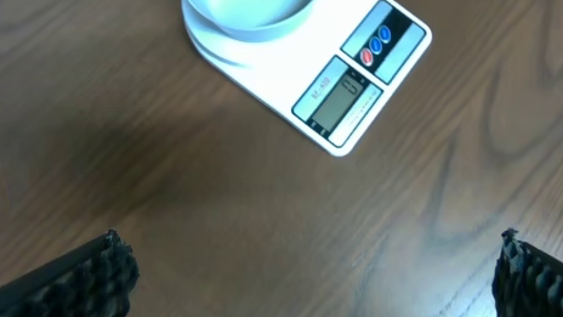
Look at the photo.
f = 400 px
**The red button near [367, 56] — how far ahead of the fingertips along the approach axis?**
Still 0.278 metres.

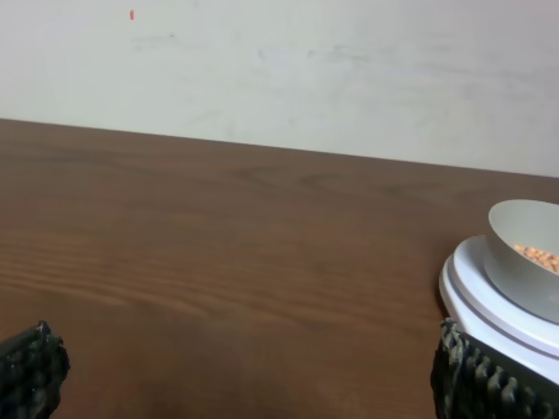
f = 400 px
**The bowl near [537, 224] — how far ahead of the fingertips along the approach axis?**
Still 0.238 metres.

